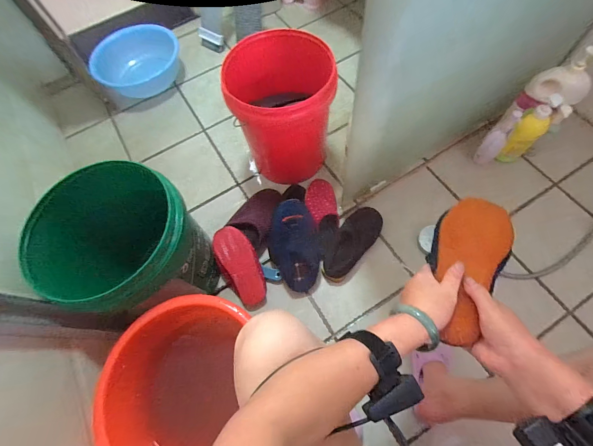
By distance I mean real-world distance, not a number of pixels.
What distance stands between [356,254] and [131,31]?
1.283 m

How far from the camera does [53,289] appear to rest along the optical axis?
1.896 ft

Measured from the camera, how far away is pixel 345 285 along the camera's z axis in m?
0.863

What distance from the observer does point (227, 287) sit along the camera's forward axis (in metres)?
0.884

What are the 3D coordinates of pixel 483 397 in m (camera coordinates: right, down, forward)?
(0.405, 0.377, 0.616)

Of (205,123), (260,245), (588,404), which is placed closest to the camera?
(588,404)

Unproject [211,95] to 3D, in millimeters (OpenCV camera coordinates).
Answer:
(-353, -529, 1181)

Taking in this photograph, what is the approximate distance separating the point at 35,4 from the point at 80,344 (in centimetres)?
143.2

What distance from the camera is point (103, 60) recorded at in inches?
46.70

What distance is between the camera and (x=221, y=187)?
3.312ft

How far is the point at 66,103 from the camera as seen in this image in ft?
4.552

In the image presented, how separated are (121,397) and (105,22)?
1.738 meters

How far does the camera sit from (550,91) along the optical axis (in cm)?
83.9

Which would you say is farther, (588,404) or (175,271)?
(175,271)

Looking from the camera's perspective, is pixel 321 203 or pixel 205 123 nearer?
pixel 321 203

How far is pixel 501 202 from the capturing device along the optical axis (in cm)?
92.2

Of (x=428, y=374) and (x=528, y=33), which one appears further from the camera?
(x=528, y=33)

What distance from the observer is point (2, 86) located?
35.74 inches

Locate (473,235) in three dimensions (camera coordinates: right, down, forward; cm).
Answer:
(28.2, 1.9, 45.2)

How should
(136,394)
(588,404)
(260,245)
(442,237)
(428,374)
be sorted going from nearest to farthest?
(588,404) → (442,237) → (136,394) → (428,374) → (260,245)

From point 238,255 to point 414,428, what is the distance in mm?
634

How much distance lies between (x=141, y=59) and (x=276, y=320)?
138.0cm

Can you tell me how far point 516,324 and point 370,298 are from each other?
0.530 m
